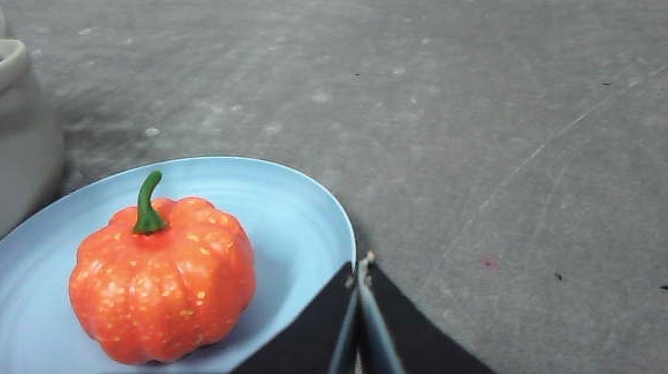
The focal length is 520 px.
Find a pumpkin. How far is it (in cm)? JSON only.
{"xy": [163, 280], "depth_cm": 22.3}
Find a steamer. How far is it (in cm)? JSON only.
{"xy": [11, 135], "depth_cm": 28.7}
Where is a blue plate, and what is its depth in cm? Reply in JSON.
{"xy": [291, 217], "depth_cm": 32.6}
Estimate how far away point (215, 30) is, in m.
0.632
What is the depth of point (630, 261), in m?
0.289
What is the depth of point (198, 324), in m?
0.228
